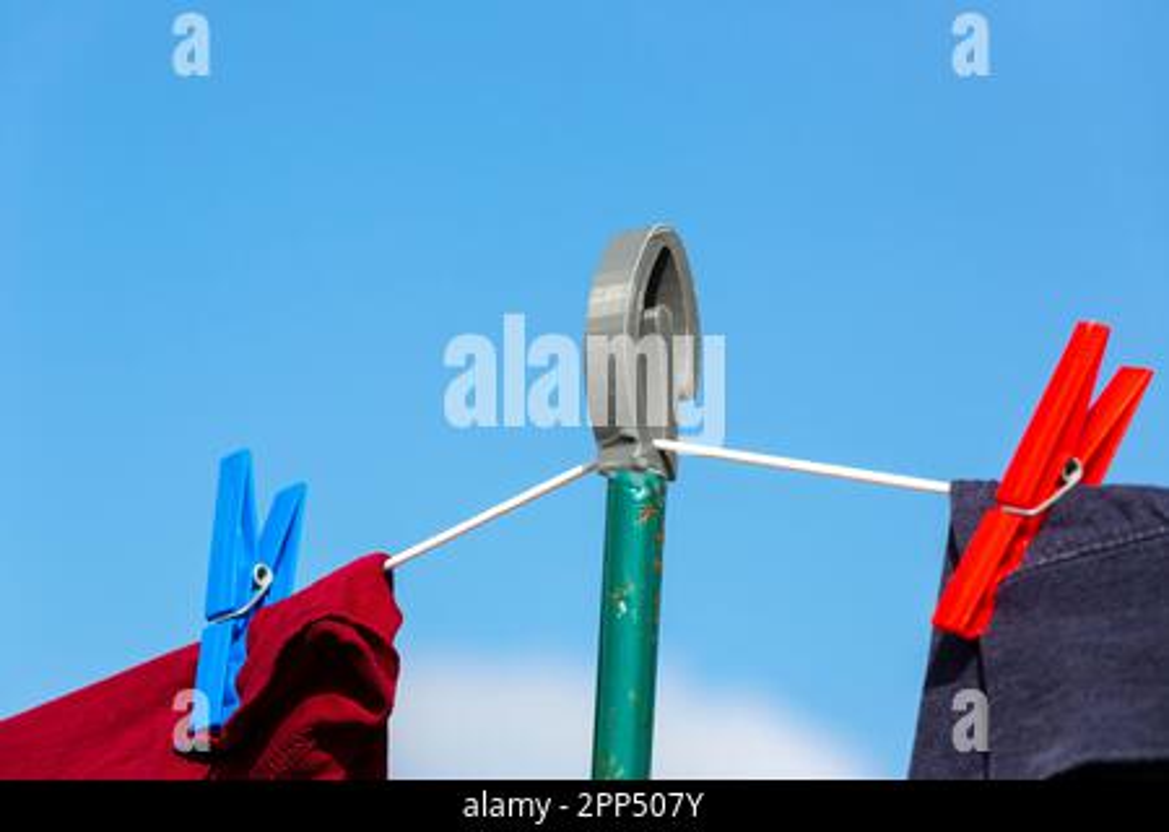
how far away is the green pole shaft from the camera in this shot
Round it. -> 0.58 m
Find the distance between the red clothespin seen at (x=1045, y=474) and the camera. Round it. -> 0.54 m
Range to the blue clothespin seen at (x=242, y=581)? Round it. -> 0.65 m
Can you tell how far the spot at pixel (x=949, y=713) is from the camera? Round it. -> 0.55 m
